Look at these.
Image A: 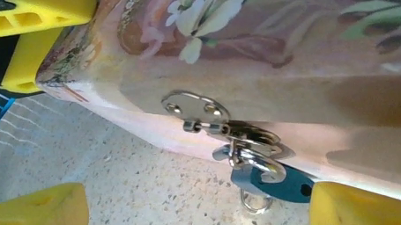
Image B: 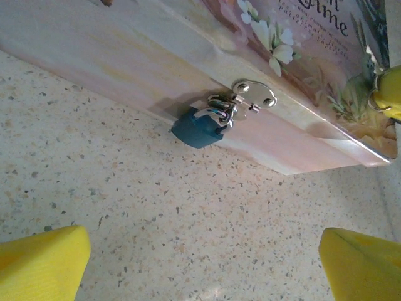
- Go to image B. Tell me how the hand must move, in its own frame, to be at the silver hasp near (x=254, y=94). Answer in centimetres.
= right by 2.2 / up by 4.5 / forward by 4.3
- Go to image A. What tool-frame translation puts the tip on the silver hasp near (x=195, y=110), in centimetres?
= left by 0.0 / up by 2.1 / forward by 1.1
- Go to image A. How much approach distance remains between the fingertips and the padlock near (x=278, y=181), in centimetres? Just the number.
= 1.8
